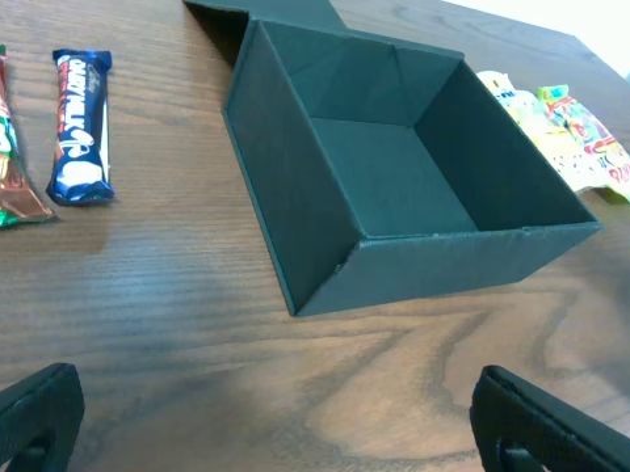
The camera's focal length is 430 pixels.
Q: how far forward along the approach axis is the KitKat bar @ 9,205 relative to the finger tips
No need to be exact. Reply in plain English.
A: Around 0.12 m forward.
Q: What left-right shift would put the TCP in line with the KitKat bar @ 9,205? No need to be exact. Reply in plain English.
A: Approximately 0.13 m to the left.
